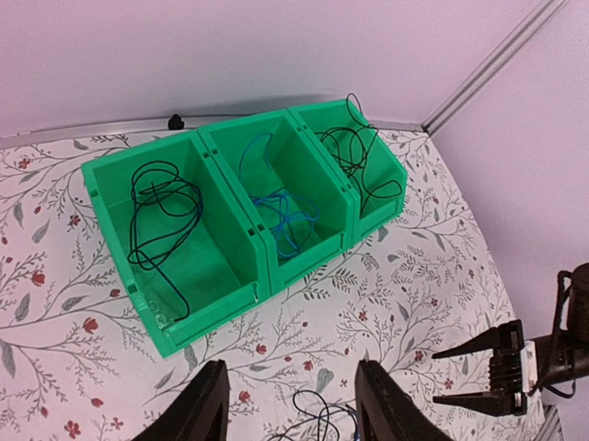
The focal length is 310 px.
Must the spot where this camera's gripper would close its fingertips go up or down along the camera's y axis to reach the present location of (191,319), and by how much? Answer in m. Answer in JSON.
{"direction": "down", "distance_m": 0.037}

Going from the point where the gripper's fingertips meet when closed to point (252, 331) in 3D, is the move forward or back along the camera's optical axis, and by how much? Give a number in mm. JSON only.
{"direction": "forward", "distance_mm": 216}

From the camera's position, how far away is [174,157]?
298 millimetres

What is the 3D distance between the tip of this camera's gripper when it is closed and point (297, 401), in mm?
243

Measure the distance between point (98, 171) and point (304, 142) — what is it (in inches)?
8.70

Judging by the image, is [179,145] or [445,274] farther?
[445,274]

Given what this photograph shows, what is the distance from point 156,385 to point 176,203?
0.195 metres

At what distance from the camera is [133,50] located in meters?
0.291

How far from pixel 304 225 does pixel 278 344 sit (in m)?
0.150

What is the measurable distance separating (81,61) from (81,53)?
0.011m

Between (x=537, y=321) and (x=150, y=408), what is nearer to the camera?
(x=150, y=408)

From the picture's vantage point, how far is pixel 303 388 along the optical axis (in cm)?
29.9

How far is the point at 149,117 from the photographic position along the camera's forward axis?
39.6 cm

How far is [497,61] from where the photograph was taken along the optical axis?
48.8 centimetres

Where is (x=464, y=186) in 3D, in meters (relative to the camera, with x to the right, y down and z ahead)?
(0.394, -0.067, 0.642)

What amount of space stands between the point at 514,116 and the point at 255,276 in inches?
23.34

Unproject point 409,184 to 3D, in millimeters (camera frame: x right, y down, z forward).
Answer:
(207, -57, 526)

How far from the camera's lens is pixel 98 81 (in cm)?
30.4

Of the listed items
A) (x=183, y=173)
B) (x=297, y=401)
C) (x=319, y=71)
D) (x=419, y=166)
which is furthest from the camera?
(x=419, y=166)

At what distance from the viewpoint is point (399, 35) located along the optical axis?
40.0 centimetres

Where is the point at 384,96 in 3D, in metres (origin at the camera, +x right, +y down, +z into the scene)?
(0.174, -0.224, 0.543)

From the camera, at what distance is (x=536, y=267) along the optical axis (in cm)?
50.5

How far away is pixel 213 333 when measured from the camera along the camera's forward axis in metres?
0.293

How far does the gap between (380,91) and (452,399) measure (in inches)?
19.55

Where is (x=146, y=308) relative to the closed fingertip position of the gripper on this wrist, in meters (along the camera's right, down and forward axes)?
(-0.108, 0.017, 0.117)

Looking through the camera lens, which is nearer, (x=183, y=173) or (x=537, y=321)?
(x=183, y=173)

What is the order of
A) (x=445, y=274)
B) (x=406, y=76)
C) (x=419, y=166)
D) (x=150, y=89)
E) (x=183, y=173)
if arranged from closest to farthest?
(x=183, y=173), (x=150, y=89), (x=445, y=274), (x=406, y=76), (x=419, y=166)
